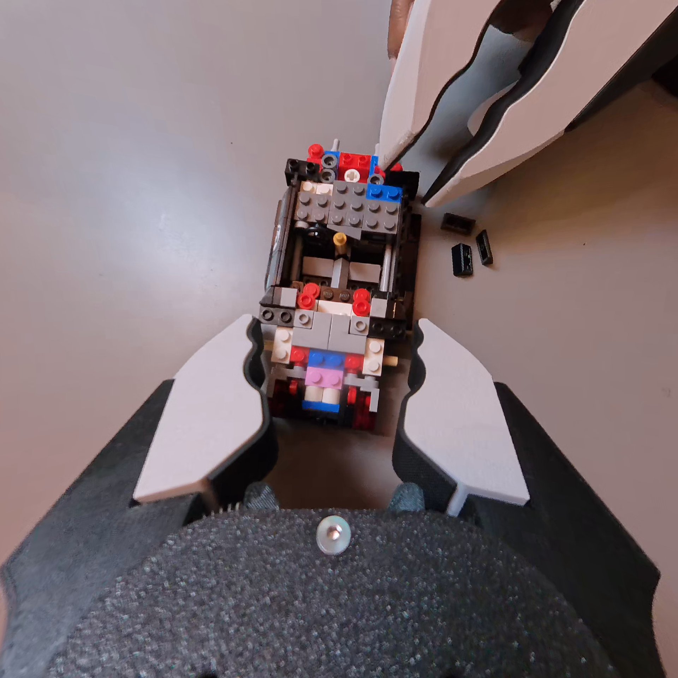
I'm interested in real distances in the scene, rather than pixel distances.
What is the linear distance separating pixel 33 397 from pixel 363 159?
20.2 cm

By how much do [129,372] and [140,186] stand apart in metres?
0.105

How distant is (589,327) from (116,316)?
24.4cm

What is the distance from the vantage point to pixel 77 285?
0.152m

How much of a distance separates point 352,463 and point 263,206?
144 millimetres

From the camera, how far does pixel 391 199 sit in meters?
0.131

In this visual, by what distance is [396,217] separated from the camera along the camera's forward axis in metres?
0.128

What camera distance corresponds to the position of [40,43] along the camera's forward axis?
17.7cm

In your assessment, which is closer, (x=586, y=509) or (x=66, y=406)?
(x=586, y=509)

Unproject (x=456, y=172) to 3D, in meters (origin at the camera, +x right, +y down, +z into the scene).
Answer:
(0.050, -0.070, 0.120)

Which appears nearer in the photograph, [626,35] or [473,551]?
[473,551]

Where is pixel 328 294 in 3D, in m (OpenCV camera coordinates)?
(-0.005, -0.020, 0.128)

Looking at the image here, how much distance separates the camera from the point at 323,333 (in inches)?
4.78

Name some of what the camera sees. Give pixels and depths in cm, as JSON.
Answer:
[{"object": "grey table", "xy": [147, 183], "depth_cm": 16.1}]

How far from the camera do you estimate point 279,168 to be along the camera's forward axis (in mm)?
162

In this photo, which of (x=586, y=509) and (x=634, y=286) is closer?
(x=586, y=509)

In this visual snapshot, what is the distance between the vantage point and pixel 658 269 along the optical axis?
0.149 m

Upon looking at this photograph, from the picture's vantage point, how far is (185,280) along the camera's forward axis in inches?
5.98
